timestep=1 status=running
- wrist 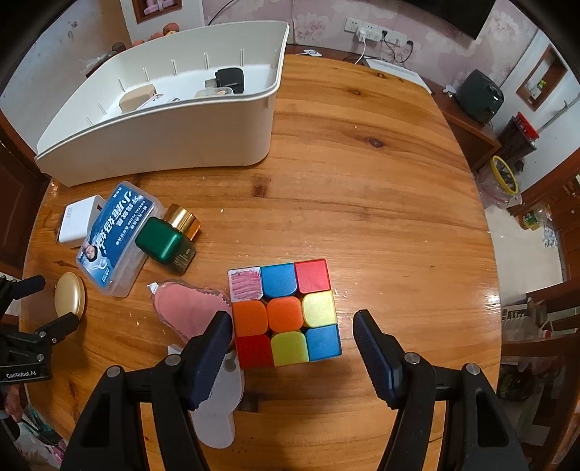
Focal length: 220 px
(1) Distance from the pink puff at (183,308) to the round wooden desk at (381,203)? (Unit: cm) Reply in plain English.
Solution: The distance is about 18.6 centimetres.
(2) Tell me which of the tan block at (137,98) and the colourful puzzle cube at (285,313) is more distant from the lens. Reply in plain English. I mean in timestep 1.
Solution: The tan block is further.
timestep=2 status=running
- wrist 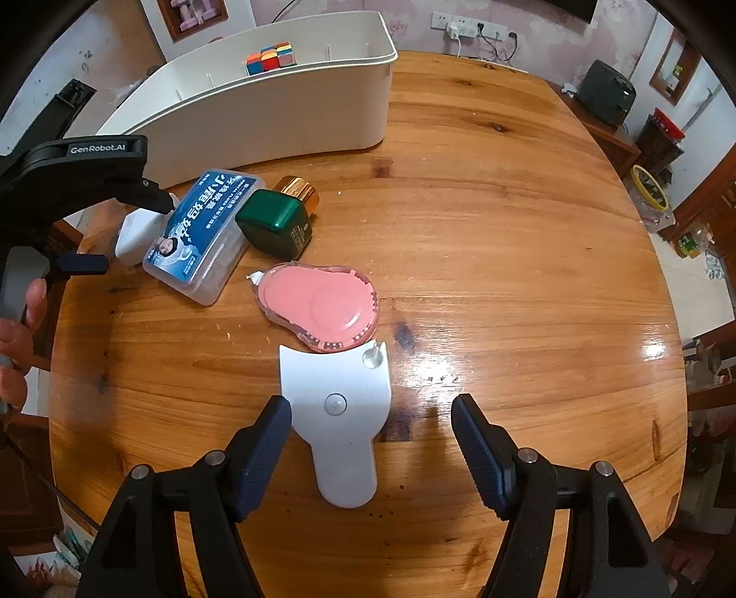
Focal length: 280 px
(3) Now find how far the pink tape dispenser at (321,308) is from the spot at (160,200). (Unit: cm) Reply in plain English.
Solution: Best guess: 13.0 centimetres.
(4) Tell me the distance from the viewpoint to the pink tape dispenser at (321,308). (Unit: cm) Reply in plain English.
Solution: The depth is 14.0 centimetres.
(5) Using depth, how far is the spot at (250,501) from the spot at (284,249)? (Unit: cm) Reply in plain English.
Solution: Just about 12.7 centimetres.
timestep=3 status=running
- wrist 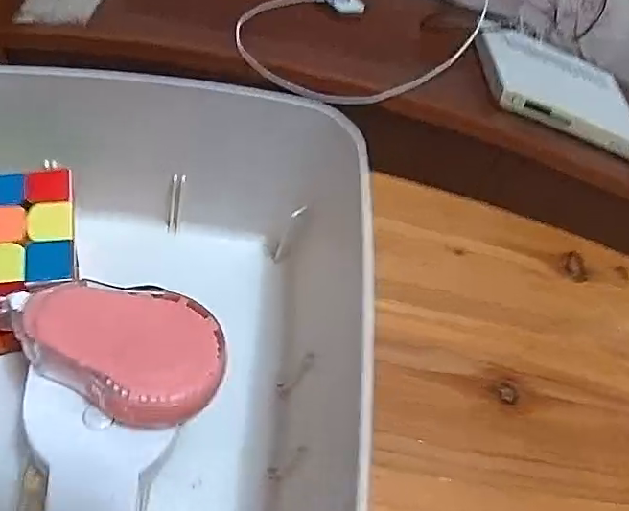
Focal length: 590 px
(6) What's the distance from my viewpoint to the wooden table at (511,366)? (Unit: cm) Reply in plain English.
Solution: 28.5 centimetres from the camera.
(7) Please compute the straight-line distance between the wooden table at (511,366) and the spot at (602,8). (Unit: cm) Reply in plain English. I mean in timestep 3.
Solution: Best guess: 110.6 centimetres.
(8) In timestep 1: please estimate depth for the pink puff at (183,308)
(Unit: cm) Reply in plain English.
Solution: 13.7 centimetres or so.
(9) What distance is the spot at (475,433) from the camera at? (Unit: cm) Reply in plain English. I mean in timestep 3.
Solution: The spot at (475,433) sits about 25.7 centimetres away.
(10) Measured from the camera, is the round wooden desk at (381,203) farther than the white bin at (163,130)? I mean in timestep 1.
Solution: Yes
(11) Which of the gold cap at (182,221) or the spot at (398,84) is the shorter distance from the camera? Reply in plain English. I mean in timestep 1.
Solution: Looks like the gold cap at (182,221).
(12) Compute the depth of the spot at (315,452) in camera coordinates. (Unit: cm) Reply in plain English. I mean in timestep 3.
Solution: 18.3 centimetres or so.
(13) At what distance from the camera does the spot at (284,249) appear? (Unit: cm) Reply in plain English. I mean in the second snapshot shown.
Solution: Somewhere near 15.1 centimetres.
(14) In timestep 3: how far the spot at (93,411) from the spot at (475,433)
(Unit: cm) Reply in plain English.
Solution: Looks like 17.1 centimetres.
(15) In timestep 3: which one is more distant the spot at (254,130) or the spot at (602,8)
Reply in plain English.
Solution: Farther: the spot at (602,8)
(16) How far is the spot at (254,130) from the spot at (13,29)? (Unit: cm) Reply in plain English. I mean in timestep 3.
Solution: ~76.4 centimetres
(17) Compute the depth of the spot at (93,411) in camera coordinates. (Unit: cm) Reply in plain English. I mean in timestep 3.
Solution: 17.0 centimetres from the camera.
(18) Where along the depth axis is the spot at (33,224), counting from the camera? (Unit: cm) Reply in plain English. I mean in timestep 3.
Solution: Around 19.7 centimetres.
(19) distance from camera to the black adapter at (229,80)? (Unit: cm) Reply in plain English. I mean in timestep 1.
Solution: The camera is 20.1 centimetres from the black adapter at (229,80).
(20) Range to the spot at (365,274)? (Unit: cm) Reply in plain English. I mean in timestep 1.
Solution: Its depth is about 17.2 centimetres.
